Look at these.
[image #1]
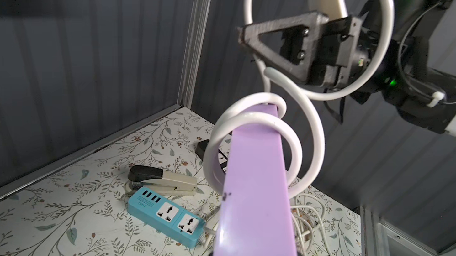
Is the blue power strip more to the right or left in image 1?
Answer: left
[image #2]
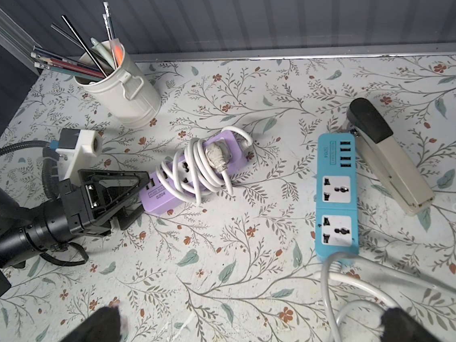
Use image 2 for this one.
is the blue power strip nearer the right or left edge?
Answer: right
